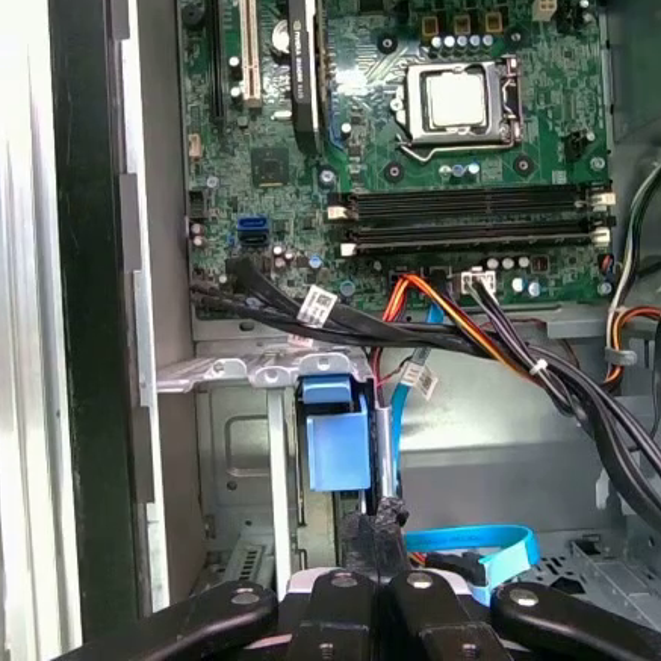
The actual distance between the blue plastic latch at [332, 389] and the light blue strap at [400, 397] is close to 0.121 m.
